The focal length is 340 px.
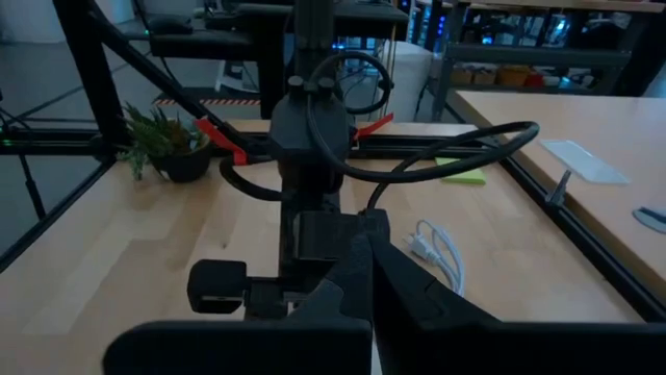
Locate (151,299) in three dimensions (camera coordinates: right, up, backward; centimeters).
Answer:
(-20.2, -12.0, -36.8)

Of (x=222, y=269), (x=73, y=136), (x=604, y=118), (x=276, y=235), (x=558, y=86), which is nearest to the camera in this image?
(x=222, y=269)

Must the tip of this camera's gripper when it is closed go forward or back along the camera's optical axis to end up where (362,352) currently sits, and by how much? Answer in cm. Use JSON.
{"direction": "back", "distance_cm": 7.4}

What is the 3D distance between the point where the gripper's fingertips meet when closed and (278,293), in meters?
0.167

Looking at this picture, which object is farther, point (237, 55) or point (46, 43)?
point (46, 43)

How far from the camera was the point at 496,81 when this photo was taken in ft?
8.313

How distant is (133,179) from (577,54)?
2.834m

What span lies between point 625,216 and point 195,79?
2.393 metres

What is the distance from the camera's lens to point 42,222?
46.9 centimetres

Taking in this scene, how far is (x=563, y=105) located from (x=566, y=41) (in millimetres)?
2088

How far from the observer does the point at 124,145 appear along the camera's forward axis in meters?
0.628

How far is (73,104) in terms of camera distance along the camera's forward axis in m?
2.805

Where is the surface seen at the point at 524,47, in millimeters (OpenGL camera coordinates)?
(1332, 1000, -2363)

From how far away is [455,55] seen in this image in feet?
7.617

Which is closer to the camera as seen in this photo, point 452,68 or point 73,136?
point 73,136

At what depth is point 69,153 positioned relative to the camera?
0.632m

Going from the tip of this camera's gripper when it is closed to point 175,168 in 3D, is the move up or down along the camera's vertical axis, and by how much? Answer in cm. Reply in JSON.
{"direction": "up", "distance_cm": 5.2}

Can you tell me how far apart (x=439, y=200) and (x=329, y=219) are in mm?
356

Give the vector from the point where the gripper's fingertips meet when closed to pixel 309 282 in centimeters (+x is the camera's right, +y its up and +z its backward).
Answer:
(-3.1, -5.4, -15.5)

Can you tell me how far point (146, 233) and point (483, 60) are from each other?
98.22 inches

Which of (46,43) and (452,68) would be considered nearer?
(452,68)

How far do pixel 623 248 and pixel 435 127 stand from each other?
17.18 inches

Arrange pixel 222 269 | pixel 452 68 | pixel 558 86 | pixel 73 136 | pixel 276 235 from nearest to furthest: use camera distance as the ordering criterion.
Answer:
pixel 222 269, pixel 276 235, pixel 73 136, pixel 452 68, pixel 558 86

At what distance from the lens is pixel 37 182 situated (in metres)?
0.585

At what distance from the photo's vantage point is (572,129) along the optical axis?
0.843m

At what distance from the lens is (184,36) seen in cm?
96.3

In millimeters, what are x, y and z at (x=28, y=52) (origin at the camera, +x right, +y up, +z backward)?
(-3530, 1570, -3851)
